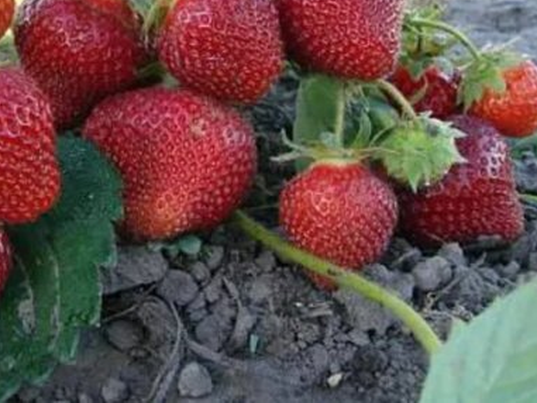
Is the green calyx at (419, 151) more than 1 cm wide, edge to edge?
Answer: Yes
